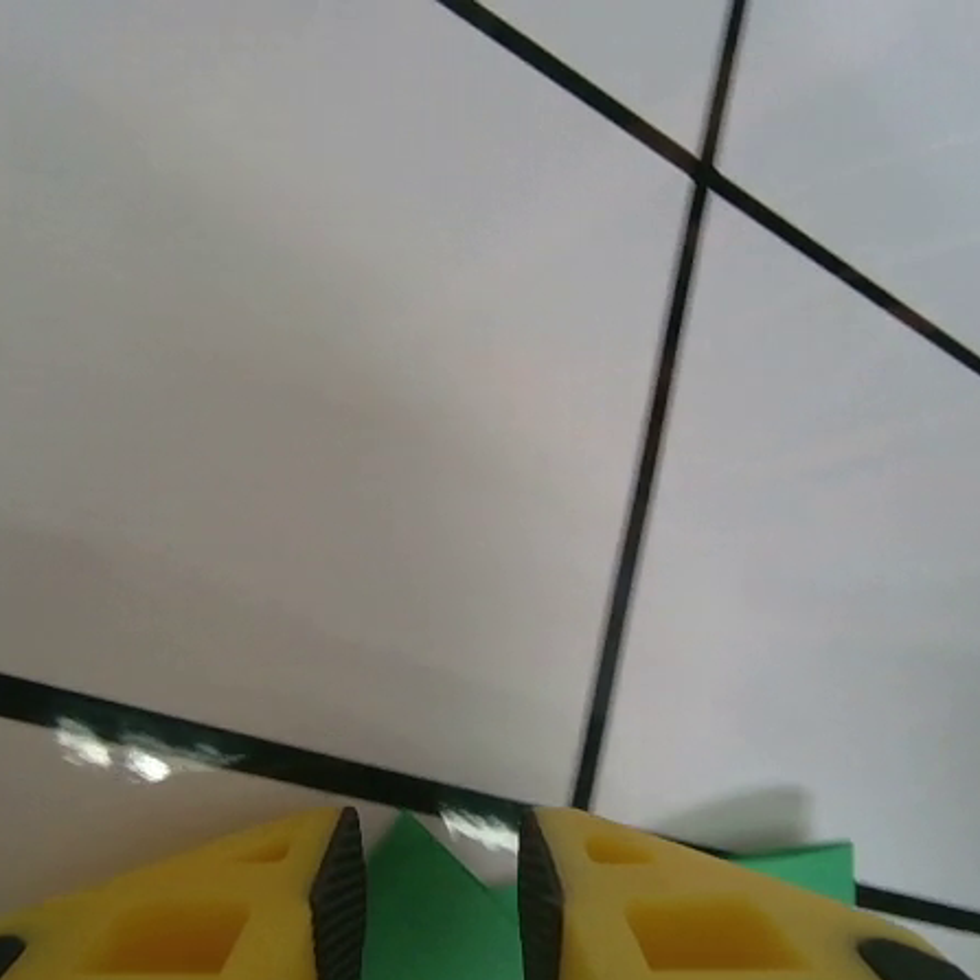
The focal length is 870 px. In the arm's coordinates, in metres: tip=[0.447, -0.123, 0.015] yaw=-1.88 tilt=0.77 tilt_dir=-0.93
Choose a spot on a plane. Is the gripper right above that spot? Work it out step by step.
Plane: pixel (430, 952)
Going straight down, the gripper lands at: (409, 835)
Gap right in the picture ≈ 0.002 m
Gap up in the picture ≈ -0.014 m
Picture right, in the arm's axes = (cos(yaw), sin(yaw)) = (cos(-1.88), sin(-1.88)) = (-0.304, -0.953)
Picture up, in the arm's axes = (-sin(yaw), cos(yaw)) = (0.953, -0.304)
Move = gap right × picture right + gap up × picture up = 0.002 × (-0.304, -0.953) + (-0.014) × (0.953, -0.304) = (-0.014, 0.002) m
New position = tip + move = (0.447, -0.123) + (-0.014, 0.002) = (0.433, -0.121) m
Length of the move = √((-0.014)² + 0.002²) = 0.014 m
Lined up (within 0.02 m)? 0.014 < 0.02, so yes
